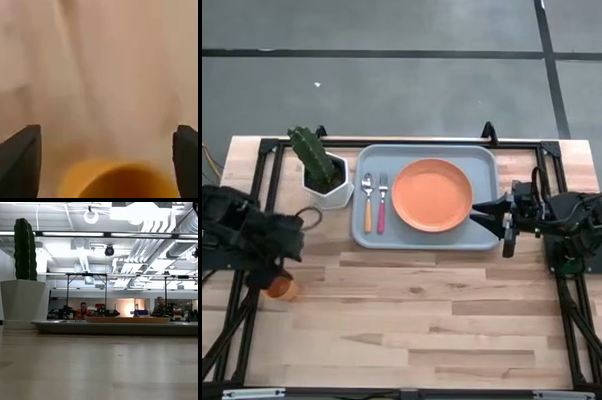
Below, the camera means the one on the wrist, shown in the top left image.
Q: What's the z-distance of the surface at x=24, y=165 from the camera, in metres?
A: ~0.082m
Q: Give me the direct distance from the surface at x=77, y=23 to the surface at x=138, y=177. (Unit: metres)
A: ~0.147m
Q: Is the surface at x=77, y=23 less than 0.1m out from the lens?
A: no
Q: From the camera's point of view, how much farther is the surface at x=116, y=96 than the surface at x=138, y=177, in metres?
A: ~0.089m
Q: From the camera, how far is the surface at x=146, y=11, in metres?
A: ~0.302m
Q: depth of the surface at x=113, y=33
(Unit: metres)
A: ~0.293m
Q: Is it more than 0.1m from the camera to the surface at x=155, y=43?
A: yes
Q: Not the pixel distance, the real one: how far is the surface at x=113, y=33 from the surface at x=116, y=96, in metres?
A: ~0.058m
